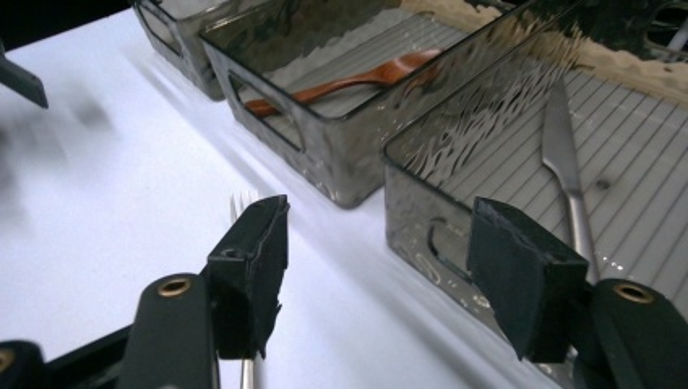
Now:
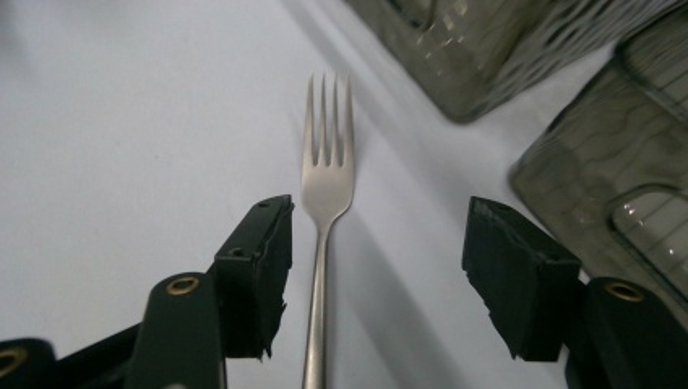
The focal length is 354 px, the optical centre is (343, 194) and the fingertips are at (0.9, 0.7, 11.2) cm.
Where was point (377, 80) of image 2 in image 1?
[287, 190]
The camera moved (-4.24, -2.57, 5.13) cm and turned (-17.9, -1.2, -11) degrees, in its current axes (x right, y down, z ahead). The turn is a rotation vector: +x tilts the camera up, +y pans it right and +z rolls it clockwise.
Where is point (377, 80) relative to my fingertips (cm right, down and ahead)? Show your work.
Match in image 1: (287, 190)
Lens distortion: small
With the camera's turn undone = (287, 190) rotated by (17.9, 1.2, 11) degrees = (304, 65)
Shift in x = 304 − 377 = -73 px
Pixels from centre = 304 − 343 = -39 px
Depth = (focal length × move right − pixels from centre × move ahead) / shift = (354 × (-4.24) − (-39) × 5.13) / (-73) = (-1500.96 − (-200.07)) / (-73) = -1300.89 / (-73) = 17.8 cm
Right of the camera = (x − centre x) × depth / focal length = (377 − 343) × 17.8 / 354 = 1.7 cm
Down from the camera = (y − centre y) × depth / focal length = (80 − 194) × 17.8 / 354 = -5.7 cm
Offset = (right, down, depth) − fingertips = (1.7, -5.7, 17.8) − (0.9, 0.7, 11.2) = (0.8, -6.4, 6.6) cm
Between the fingers? no
